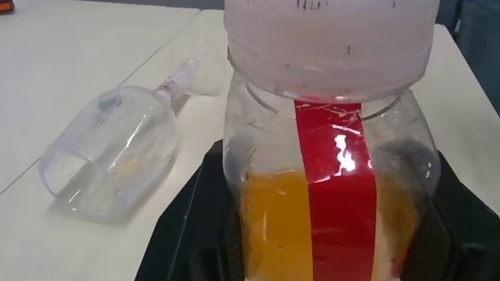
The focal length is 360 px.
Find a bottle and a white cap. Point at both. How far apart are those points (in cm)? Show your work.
Bottle: at (331, 165), depth ≈ 5.9 cm
White cap: at (315, 36), depth ≈ 5.5 cm
Difference across the image ≈ 2.0 cm
Depth difference = 5.9 - 5.5 = 0.4 cm
Total distance = √(difference across the image² + depth difference²) = √(2.0² + 0.4²) = 2.0 cm
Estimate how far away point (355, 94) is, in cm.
6.0
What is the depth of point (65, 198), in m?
0.23
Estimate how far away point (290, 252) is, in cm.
6.5
